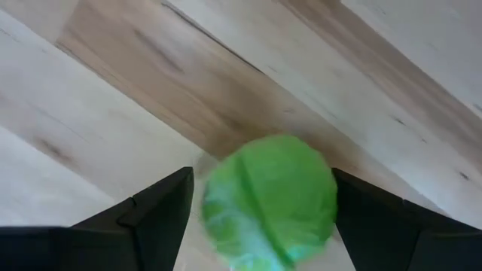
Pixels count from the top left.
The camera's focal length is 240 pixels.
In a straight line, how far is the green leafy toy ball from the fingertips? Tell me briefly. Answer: Approximately 24 mm.
